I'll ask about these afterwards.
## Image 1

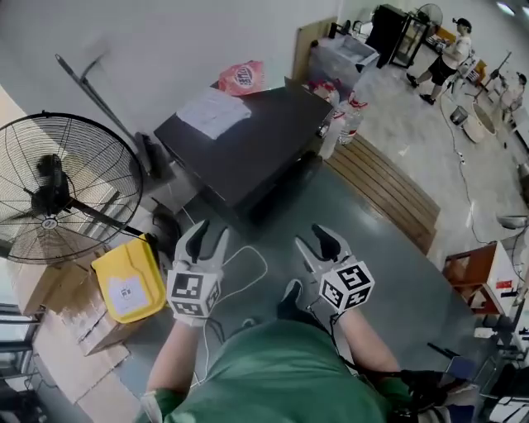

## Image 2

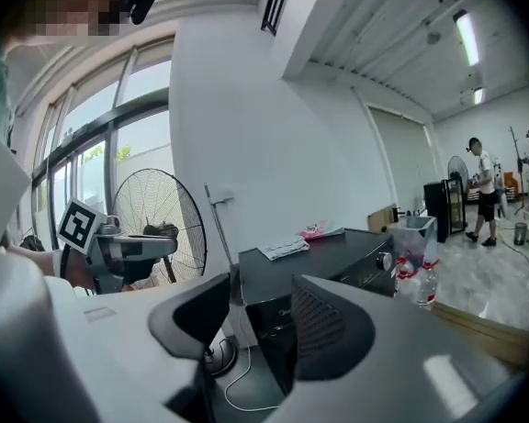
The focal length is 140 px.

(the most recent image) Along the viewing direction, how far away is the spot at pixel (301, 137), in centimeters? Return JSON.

{"value_cm": 117.3}

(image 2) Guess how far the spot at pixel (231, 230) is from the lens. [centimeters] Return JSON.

{"value_cm": 103.8}

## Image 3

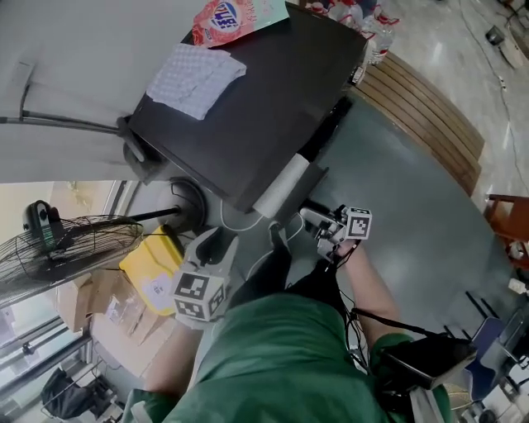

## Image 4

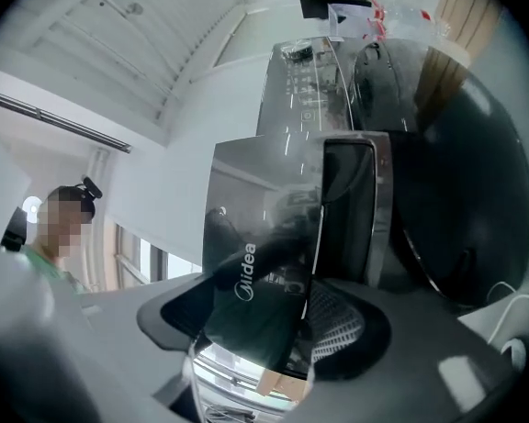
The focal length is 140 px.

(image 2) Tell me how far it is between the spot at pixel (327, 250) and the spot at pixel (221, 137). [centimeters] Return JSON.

{"value_cm": 109.9}

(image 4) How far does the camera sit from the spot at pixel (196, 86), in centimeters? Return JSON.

{"value_cm": 135.9}

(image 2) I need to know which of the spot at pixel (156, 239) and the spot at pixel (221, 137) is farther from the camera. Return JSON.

{"value": "spot at pixel (221, 137)"}

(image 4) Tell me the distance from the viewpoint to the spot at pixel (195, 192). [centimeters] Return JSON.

{"value_cm": 115.5}

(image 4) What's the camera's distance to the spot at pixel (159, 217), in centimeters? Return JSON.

{"value_cm": 129.1}

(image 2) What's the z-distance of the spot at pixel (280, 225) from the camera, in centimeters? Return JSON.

{"value_cm": 112.1}

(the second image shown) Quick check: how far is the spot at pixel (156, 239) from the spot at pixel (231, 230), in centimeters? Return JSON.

{"value_cm": 90.1}

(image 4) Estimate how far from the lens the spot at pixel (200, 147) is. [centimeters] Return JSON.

{"value_cm": 118.7}

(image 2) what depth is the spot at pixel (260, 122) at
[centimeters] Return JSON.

{"value_cm": 109.2}

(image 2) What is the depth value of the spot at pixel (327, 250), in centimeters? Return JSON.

{"value_cm": 53.0}

